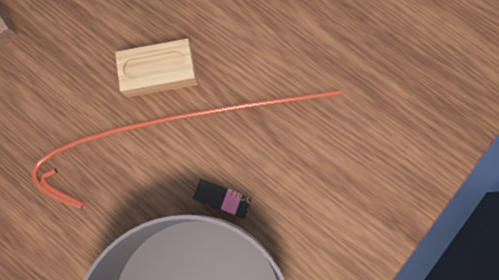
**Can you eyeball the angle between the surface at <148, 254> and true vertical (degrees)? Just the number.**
90

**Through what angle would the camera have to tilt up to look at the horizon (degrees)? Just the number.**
81

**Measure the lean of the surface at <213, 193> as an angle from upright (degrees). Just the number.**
90

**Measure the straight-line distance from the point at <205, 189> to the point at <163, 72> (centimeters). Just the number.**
12.1

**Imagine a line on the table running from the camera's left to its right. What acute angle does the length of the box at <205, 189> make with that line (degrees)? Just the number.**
21

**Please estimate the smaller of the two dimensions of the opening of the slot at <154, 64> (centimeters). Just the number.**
2.0

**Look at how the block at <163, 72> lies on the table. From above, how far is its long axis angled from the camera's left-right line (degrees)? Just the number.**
10

